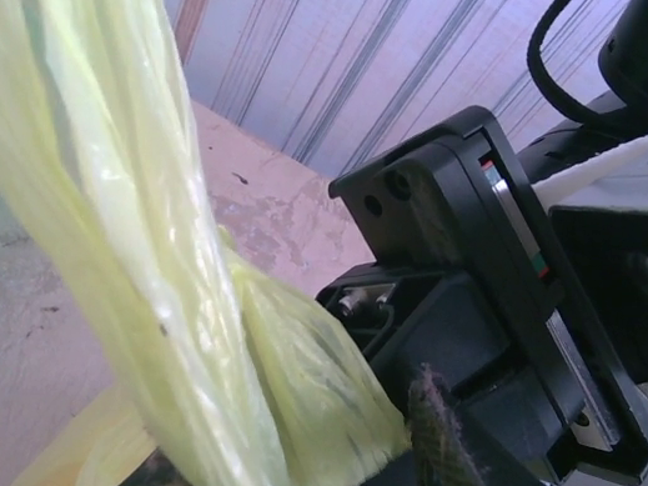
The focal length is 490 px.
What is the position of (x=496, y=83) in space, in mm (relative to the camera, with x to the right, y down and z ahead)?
(219, -203, 616)

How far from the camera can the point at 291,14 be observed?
0.612 meters

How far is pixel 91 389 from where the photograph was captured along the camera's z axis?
1.162 feet

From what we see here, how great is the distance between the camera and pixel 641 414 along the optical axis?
11.9 centimetres

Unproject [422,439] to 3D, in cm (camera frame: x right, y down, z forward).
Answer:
(1.6, 3.2, 8.0)

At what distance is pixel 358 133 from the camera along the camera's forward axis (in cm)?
69.3

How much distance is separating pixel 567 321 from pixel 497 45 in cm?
56.1

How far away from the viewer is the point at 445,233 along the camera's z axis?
0.345 ft

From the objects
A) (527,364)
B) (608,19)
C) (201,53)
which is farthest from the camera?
(201,53)

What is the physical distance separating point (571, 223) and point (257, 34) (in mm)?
611

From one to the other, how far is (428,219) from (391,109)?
1.928 ft

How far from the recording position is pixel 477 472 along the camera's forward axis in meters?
0.062

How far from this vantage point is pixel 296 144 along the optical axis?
0.724m

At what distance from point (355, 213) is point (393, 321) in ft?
0.147

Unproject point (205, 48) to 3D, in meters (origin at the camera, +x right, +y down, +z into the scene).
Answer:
(-0.163, -0.268, 0.661)

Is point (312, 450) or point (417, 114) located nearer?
point (312, 450)

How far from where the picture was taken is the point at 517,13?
56.2 centimetres

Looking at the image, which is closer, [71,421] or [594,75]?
[71,421]

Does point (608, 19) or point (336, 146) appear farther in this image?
point (336, 146)

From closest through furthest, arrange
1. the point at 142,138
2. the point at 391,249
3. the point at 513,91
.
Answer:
1. the point at 142,138
2. the point at 391,249
3. the point at 513,91

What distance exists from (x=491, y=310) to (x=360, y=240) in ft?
1.706

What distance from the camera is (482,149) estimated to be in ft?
0.350

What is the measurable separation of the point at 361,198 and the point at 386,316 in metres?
0.036
